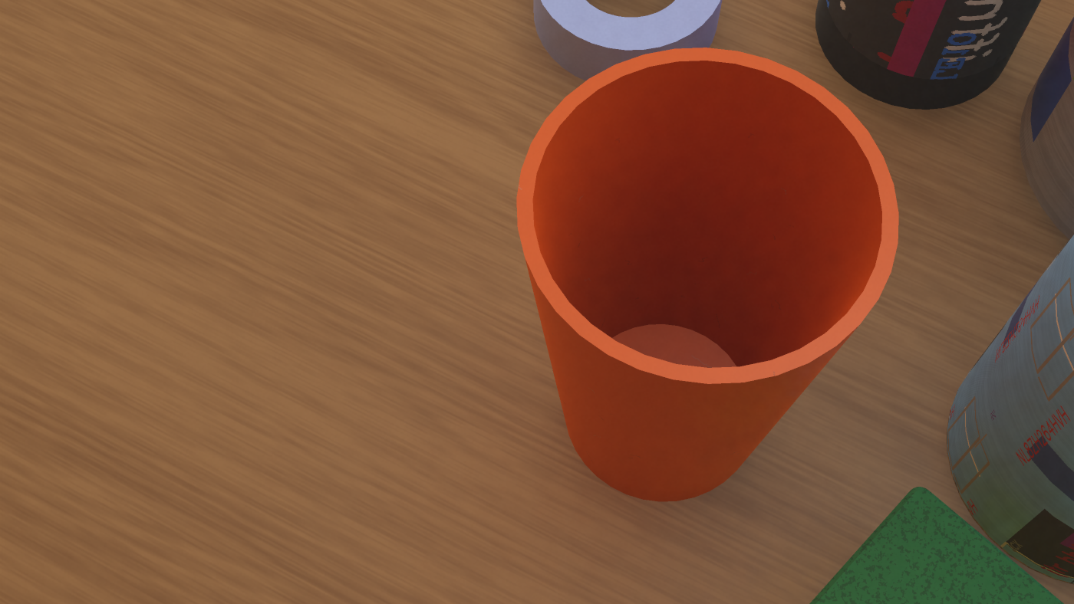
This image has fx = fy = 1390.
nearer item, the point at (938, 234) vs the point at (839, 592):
the point at (839, 592)
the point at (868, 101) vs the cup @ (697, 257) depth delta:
6.2 cm
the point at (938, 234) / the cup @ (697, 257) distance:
8.3 cm
